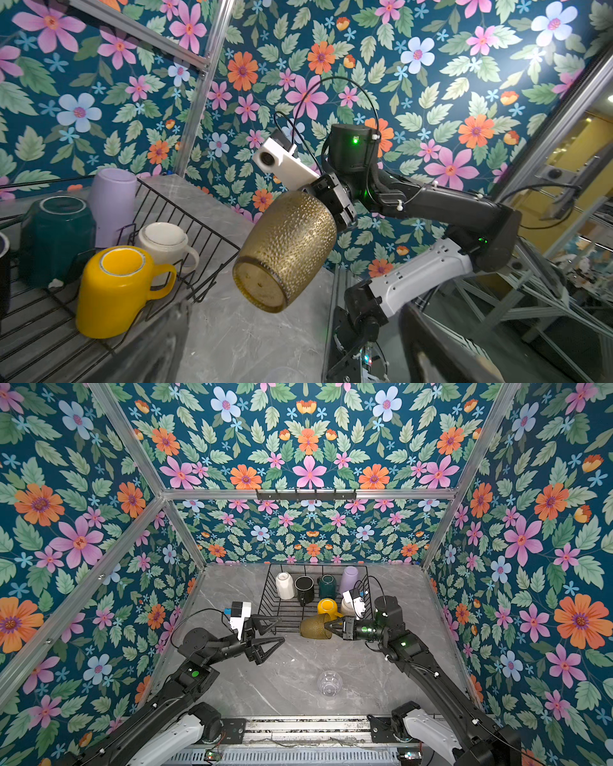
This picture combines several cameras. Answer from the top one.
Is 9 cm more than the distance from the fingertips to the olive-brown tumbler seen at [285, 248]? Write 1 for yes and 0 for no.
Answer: 1
